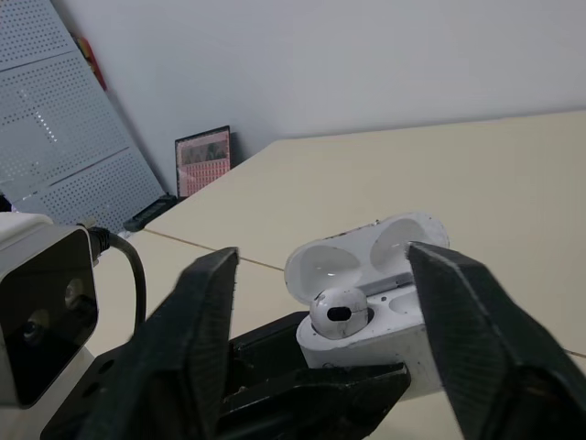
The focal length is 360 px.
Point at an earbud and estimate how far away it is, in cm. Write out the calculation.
Pixel: (339, 312)
Opposite edges: (310, 314), (367, 312)
Span in pixels = √((367 − 310)² + (314 − 312)²) = 57 px
Real span ≈ 1.6 cm
Depth = focal length × real span / span in pixels = 360 × 1.6 / 57 = 10.1 cm
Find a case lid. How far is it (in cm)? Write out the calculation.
Pixel: (364, 257)
Opposite edges: (286, 285), (447, 235)
Span in pixels = √((447 − 286)² + (285 − 235)²) = 169 px
Real span ≈ 5.3 cm
Depth = focal length × real span / span in pixels = 360 × 5.3 / 169 = 11.3 cm
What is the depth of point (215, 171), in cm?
102.2
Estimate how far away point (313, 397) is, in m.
0.090
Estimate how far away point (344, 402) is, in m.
0.090
